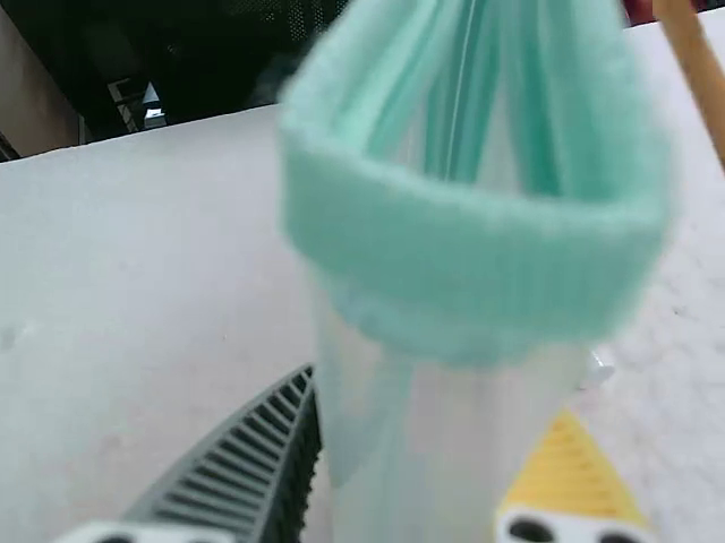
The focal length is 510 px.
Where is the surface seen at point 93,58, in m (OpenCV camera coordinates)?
(-0.711, -0.574, 1.360)

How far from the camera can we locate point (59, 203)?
386 millimetres

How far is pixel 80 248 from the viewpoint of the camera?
1.148ft

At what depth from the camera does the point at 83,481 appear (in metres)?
0.240

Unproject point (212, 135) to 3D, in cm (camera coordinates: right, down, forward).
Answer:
(-12.6, -11.8, 43.4)

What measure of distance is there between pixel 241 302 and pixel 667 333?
0.777 ft

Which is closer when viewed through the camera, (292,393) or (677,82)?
(292,393)

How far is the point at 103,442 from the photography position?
0.829 feet

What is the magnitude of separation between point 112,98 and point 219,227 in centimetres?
133.4

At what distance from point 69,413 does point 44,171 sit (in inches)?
9.47

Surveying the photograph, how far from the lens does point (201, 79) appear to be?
2.044ft

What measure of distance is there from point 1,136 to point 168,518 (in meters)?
1.098

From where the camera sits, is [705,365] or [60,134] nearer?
[705,365]

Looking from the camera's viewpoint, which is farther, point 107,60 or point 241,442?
point 107,60

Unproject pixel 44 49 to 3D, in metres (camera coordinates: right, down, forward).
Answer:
(-0.794, -0.565, 1.280)

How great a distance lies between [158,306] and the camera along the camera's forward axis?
1.017 ft

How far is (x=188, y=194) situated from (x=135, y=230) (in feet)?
0.155

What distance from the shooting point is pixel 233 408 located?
259 mm

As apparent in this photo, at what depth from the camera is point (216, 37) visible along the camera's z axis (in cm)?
57.5

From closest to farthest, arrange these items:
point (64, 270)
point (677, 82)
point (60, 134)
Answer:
point (64, 270) < point (677, 82) < point (60, 134)

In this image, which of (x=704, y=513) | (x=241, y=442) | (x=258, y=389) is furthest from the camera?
(x=258, y=389)

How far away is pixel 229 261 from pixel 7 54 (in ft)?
3.702

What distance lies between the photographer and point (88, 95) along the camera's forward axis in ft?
4.605
